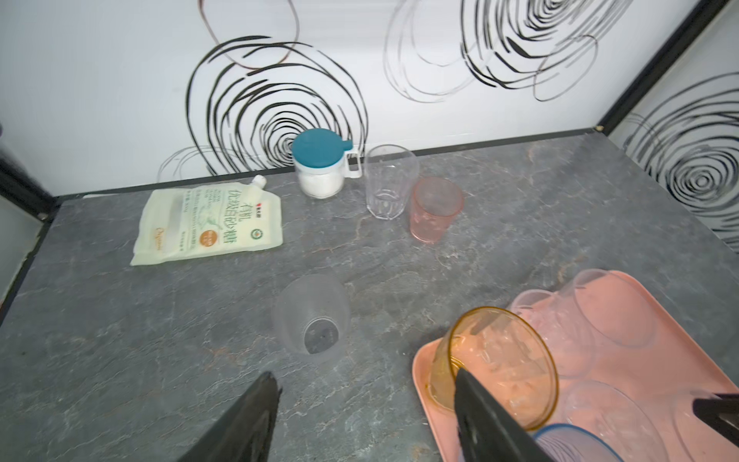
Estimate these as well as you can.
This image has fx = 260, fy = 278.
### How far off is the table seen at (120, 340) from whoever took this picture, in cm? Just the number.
32.2

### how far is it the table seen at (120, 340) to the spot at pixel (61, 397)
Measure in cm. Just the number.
6.7

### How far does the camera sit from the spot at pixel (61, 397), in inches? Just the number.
11.3

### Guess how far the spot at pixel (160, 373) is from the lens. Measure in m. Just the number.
0.306

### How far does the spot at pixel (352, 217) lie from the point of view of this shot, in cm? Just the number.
44.4

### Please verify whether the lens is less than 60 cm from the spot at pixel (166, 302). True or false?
true

